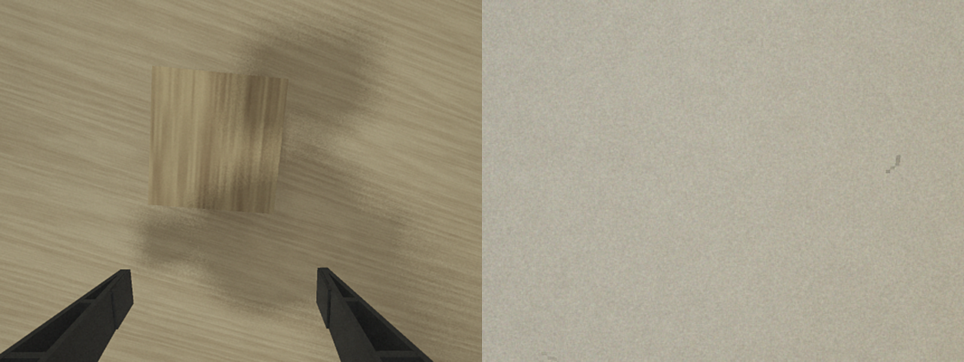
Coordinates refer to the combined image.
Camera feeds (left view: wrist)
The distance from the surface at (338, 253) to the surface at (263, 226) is 1.7 inches.
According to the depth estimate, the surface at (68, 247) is 6.1 inches from the camera.
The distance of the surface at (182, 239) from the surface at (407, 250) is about 4.7 inches.
